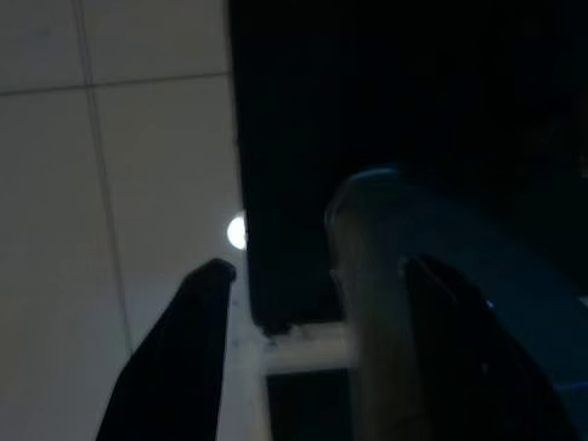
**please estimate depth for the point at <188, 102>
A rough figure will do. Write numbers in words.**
Five hundred eighty-eight millimetres

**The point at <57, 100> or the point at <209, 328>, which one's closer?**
The point at <209, 328>

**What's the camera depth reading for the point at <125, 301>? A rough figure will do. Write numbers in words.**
Six hundred forty-seven millimetres

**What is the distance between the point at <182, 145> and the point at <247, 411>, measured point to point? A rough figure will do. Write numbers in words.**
Three hundred fifty-seven millimetres

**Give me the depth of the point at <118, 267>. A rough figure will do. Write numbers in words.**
Six hundred thirty-eight millimetres

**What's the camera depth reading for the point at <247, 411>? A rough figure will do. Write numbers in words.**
Six hundred sixty-three millimetres

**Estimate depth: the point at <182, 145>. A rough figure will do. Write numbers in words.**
Six hundred millimetres

